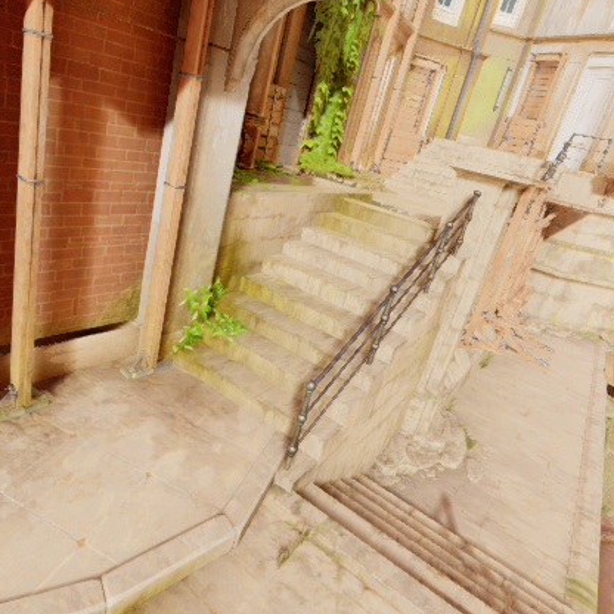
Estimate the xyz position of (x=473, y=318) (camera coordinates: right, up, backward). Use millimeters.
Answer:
(2676, -155, -8130)

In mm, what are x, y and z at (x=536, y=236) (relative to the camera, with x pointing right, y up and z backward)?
(6425, 2044, -14129)

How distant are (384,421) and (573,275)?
12.0m

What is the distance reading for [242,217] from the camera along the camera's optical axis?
624cm

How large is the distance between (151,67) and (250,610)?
189 inches

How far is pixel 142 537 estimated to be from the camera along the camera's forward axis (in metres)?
3.53

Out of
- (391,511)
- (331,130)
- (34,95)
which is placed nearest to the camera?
(34,95)

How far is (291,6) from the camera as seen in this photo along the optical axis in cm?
427

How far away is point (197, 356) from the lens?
18.7ft

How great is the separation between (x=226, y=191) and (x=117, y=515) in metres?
3.55

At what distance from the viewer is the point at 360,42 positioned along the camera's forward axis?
11762mm

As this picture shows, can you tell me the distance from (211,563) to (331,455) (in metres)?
1.94

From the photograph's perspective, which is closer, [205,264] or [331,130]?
[205,264]

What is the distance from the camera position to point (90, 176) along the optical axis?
4415 mm

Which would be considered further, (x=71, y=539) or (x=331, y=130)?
(x=331, y=130)

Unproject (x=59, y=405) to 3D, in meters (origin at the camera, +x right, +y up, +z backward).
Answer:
(-2.50, -0.98, -4.55)

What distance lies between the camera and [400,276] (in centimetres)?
706

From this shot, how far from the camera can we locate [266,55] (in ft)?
25.5

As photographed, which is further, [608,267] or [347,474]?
[608,267]

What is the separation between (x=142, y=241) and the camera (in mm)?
5246

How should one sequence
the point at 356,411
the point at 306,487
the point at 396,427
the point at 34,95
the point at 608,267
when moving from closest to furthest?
the point at 34,95 → the point at 306,487 → the point at 356,411 → the point at 396,427 → the point at 608,267

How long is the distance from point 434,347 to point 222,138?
476cm

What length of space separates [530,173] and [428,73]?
5.11 meters
